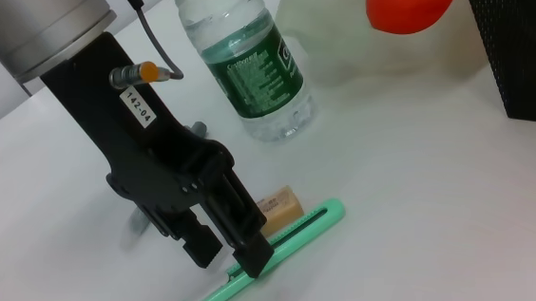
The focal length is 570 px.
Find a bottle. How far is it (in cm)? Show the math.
Position in the image: (224, 15)
Endpoints: (195, 49), (265, 5)
Apparent span = √((265 - 195)² + (49 - 5)²) = 83 px
Real span ≈ 5.8 cm
Depth = focal length × real span / apparent span = 570 × 5.8 / 83 = 39.8 cm
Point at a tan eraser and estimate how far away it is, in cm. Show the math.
Position in the image: (281, 208)
Endpoints: (269, 196), (285, 226)
Apparent span = √((285 - 269)² + (226 - 196)²) = 34 px
Real span ≈ 2.3 cm
Depth = focal length × real span / apparent span = 570 × 2.3 / 34 = 38.6 cm
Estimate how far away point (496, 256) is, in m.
0.281
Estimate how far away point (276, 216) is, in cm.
36.0
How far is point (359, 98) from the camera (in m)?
0.440
